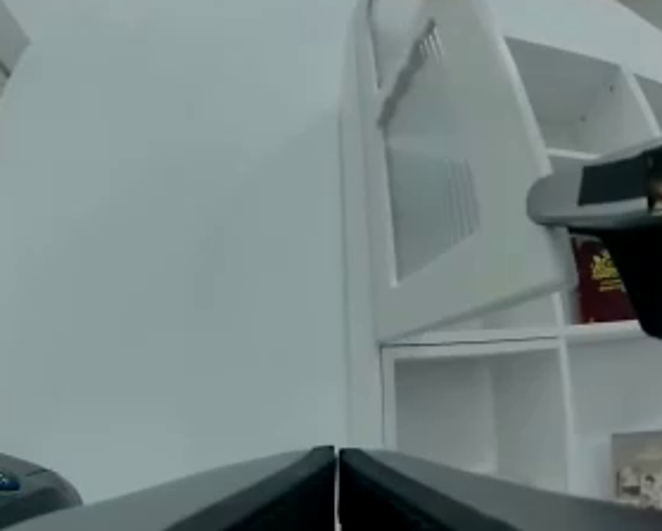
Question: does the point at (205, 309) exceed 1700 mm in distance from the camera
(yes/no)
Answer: No.

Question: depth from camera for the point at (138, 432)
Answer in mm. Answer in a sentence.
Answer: Seen from the camera, the point at (138, 432) lies at a depth of 636 mm.

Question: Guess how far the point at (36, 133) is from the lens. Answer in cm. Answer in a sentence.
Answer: Seen from the camera, the point at (36, 133) lies at a depth of 86.1 cm.

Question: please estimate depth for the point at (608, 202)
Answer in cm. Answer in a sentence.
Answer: The camera is separated from the point at (608, 202) by 13.8 cm.

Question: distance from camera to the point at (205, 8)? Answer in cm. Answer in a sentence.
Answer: The range from the camera to the point at (205, 8) is 103.0 cm.

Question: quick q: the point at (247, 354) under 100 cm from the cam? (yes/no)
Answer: Yes.

